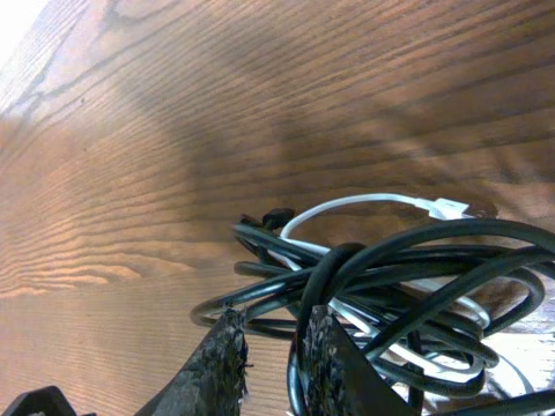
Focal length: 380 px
camera to the point at (538, 30) distance pls
a) 11.9 inches b) 6.0 inches
b
does the point at (549, 192) sit further than 3 inches away from the lens
a) Yes b) No
a
Estimate how far from the lens the point at (345, 268) is.
a) 8.0 inches b) 1.5 inches c) 2.6 inches d) 4.6 inches
d
State how much farther from the camera the point at (152, 376) is than the point at (487, 41).
a) 11.7 inches b) 6.4 inches c) 21.3 inches d) 3.5 inches
b
Say how much deeper the point at (236, 34) sits than the point at (497, 42).
a) 7.2 inches b) 28.7 inches c) 14.4 inches d) 3.6 inches
d
